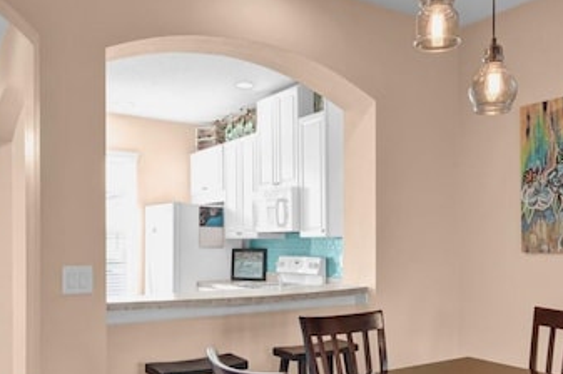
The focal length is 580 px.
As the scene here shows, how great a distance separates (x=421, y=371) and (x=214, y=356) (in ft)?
3.51

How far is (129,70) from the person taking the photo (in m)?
4.89

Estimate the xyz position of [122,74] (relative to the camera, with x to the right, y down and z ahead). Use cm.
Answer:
(-127, -90, 498)

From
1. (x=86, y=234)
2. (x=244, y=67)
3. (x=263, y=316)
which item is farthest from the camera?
(x=244, y=67)

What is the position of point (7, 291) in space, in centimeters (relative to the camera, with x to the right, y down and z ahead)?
(-227, 88, 502)

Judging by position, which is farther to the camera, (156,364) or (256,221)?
(256,221)

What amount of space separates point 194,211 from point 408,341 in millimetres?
2964

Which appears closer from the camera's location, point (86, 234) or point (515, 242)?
point (86, 234)

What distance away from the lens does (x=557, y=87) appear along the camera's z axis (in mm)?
3308

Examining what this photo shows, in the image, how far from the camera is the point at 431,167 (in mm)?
3805

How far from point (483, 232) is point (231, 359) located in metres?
1.83

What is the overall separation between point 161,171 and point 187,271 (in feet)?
4.49

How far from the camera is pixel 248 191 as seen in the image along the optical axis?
5373mm

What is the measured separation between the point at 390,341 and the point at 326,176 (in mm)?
1290

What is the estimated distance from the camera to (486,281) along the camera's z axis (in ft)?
11.9

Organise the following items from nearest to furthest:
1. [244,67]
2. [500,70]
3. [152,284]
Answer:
[500,70]
[244,67]
[152,284]

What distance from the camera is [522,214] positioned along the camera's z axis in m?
3.43

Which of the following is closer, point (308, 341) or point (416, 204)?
point (308, 341)

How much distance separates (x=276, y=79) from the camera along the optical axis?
197 inches

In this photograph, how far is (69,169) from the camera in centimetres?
259

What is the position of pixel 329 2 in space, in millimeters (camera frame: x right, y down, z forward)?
(289, -1052, 3468)

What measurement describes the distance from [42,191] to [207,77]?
8.80ft

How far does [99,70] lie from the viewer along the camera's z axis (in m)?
2.71
